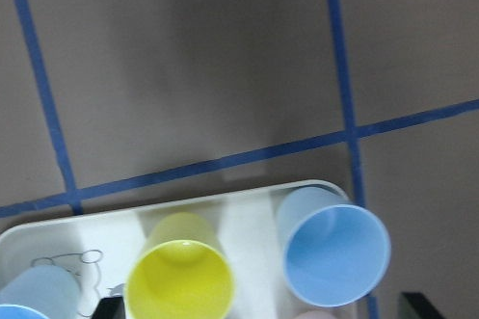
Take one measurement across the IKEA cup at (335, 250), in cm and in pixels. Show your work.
True size ≈ 8.6 cm
Edge pixels: (327, 189), (343, 304)
Size in pixels = √((343 − 327)² + (304 − 189)²) = 116 px
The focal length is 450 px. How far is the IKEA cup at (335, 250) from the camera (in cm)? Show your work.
Distance from the camera = focal length × true size / size in pixels = 450 × 8.6 / 116 = 33.4 cm
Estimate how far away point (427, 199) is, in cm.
40.8
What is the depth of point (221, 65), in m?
0.367
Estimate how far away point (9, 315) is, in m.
0.350
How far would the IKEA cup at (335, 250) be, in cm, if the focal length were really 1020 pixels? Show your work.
Distance from the camera = focal length × true size / size in pixels = 1020 × 8.6 / 116 = 75.6 cm
